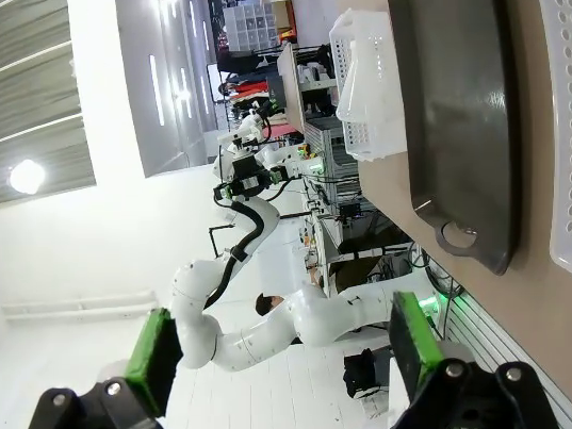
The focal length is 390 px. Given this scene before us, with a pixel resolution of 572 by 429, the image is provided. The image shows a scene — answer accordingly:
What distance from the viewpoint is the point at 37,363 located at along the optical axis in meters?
3.64

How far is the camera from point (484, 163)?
1.407 feet

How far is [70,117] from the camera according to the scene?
3927 mm

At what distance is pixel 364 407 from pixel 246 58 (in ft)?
12.96

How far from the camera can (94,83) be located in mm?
3838

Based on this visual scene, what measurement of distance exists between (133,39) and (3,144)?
2.11 meters

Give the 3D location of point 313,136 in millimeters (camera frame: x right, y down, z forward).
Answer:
(216, -603, 2944)

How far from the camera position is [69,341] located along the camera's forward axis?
13.323 ft

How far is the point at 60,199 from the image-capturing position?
407.0 centimetres

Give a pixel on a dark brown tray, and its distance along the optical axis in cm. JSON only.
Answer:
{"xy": [461, 95], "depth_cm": 44.7}

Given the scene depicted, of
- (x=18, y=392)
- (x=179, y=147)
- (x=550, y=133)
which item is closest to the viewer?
(x=550, y=133)

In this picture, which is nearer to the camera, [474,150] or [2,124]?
[474,150]

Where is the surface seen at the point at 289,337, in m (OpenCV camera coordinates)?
(0.009, 0.324, 0.977)

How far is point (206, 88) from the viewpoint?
18.018 ft

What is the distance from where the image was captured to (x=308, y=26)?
18.604ft

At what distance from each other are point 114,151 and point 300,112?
2643mm

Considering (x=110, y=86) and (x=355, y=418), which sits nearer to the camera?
(x=355, y=418)

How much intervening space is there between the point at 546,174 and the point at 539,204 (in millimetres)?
36
